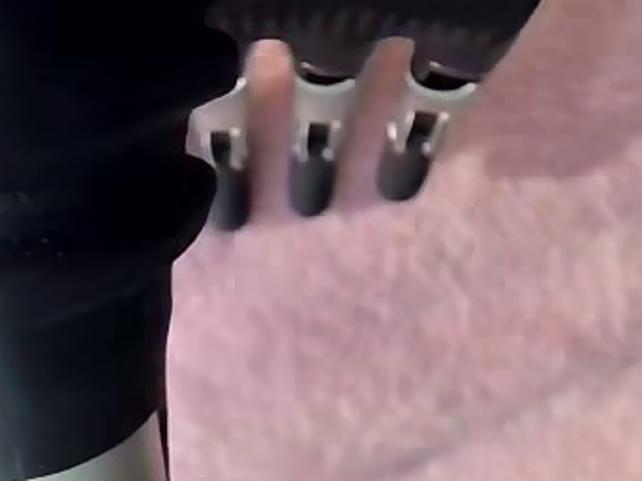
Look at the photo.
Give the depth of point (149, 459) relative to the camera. roughly 6.8 centimetres
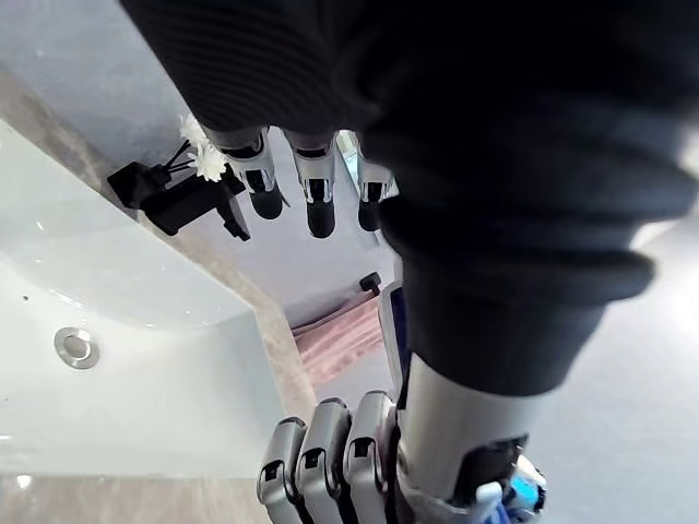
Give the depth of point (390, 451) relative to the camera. roughly 11.5 centimetres
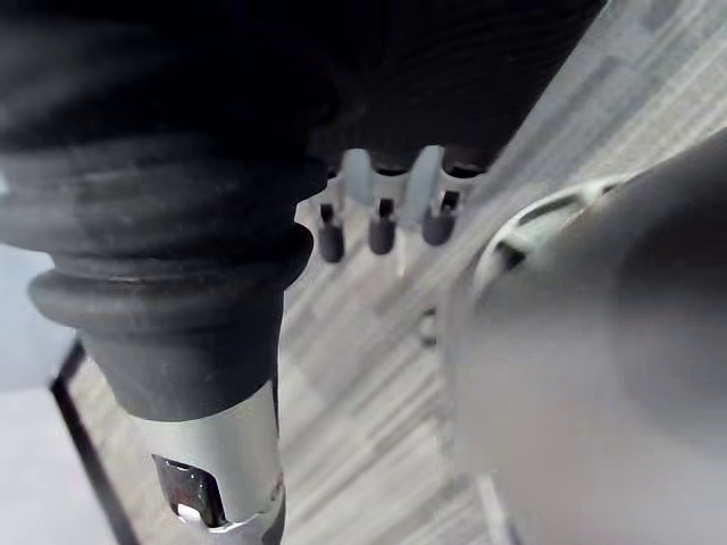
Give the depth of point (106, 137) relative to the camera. roughly 4.3 centimetres
